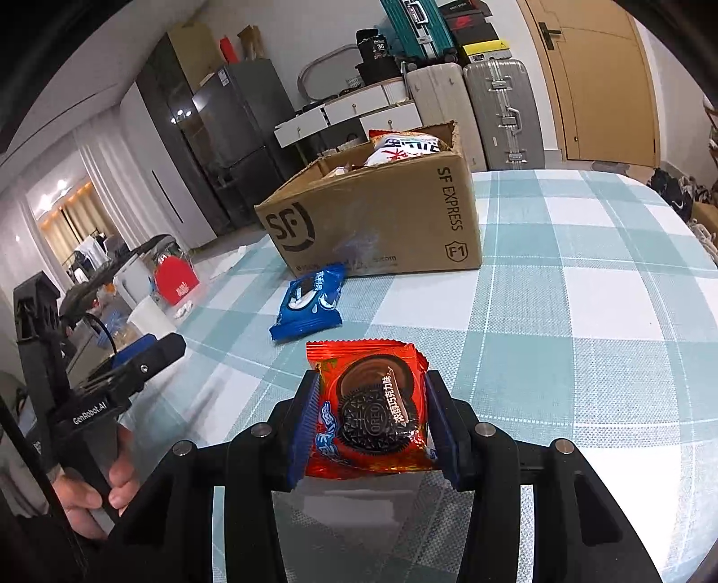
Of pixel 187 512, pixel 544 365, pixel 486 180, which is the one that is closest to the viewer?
pixel 187 512

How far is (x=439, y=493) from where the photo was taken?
4.77 inches

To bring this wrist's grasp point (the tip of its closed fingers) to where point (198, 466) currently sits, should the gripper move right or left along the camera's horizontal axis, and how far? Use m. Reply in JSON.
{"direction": "left", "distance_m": 0.051}

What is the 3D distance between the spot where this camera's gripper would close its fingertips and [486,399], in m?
0.076

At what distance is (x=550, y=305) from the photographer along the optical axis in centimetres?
18.3

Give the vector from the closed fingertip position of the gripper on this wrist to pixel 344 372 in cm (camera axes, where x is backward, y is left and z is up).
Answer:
(1.5, 1.3, 1.1)

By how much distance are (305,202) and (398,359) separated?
0.193m

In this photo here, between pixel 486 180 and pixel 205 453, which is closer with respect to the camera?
pixel 205 453

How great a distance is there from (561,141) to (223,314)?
2.658 meters

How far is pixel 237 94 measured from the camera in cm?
164.4

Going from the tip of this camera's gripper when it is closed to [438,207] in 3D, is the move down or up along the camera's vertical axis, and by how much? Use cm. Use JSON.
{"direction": "up", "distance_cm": 12.1}

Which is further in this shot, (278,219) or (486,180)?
(486,180)

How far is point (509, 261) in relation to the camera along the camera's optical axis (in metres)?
0.236

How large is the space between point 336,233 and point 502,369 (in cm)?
19.3

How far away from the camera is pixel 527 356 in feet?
0.534

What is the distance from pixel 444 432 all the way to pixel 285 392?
0.169 m

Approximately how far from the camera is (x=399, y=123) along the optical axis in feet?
5.159

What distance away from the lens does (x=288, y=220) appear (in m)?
0.267

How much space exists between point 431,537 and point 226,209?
3.302 metres

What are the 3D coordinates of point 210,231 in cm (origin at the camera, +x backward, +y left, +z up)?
(-289.2, 199.8, 99.7)

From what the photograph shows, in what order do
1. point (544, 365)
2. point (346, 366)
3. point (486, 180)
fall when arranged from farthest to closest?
point (486, 180), point (544, 365), point (346, 366)

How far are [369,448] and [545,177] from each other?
466 millimetres

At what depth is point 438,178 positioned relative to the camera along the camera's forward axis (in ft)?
0.619

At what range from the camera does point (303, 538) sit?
11.9 cm

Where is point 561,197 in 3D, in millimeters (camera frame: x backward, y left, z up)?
(-288, -260, 157)

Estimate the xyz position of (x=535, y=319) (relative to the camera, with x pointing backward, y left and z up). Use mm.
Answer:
(-180, -122, -6)

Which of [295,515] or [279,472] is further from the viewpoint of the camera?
[295,515]
